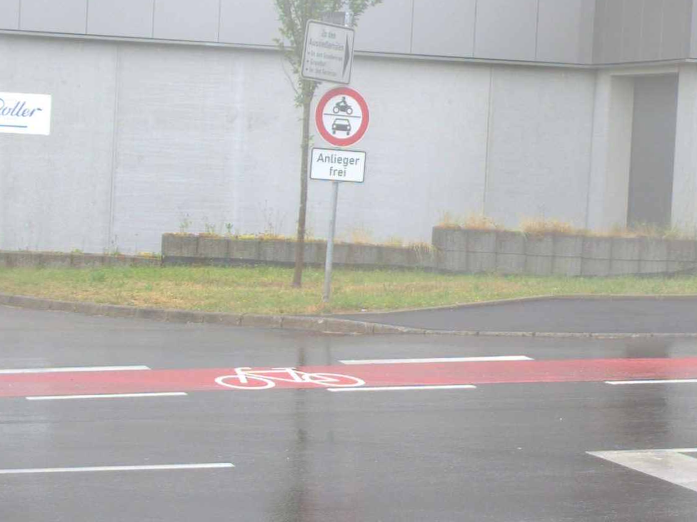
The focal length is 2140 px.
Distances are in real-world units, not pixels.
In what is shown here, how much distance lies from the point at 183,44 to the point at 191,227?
2.80 meters

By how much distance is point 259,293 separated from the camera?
22.5 metres

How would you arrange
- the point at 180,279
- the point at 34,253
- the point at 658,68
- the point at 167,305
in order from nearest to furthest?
the point at 167,305, the point at 180,279, the point at 34,253, the point at 658,68

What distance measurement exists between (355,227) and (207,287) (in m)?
9.50

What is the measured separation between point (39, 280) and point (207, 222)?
886cm

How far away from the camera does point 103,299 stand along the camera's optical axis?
22.5 meters

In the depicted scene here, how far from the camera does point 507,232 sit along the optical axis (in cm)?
2834

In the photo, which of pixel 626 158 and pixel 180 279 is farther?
pixel 626 158

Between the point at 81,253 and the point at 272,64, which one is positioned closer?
the point at 81,253

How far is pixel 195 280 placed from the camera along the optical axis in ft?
82.6

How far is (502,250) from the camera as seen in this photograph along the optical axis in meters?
28.4

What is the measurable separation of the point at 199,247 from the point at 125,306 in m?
5.92

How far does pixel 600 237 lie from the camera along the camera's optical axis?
2856 centimetres

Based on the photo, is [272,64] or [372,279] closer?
[372,279]

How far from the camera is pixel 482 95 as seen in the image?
110 ft

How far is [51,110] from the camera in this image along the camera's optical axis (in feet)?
107

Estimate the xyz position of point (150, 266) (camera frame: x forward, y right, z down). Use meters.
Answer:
(26.88, -2.47, 0.07)

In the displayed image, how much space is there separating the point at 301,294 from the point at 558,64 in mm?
12207

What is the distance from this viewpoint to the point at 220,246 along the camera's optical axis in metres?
27.8

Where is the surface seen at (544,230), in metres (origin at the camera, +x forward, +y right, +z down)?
(28.45, 2.60, -0.41)

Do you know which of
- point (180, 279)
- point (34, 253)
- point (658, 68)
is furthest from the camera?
point (658, 68)

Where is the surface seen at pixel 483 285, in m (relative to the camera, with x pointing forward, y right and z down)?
(24.52, 1.55, 0.28)

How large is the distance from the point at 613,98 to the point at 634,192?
1.63 m
